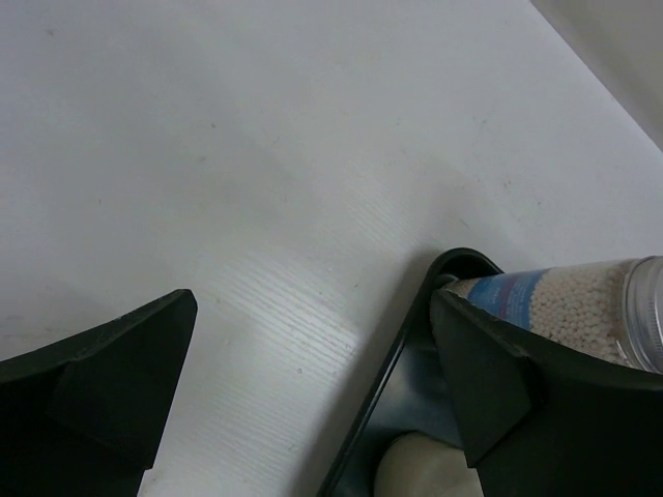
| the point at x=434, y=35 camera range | 349 mm |
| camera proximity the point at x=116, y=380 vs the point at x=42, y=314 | the point at x=116, y=380 |
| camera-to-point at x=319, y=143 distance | 284 mm |
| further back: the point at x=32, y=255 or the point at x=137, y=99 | the point at x=137, y=99 |
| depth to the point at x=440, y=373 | 298 mm |
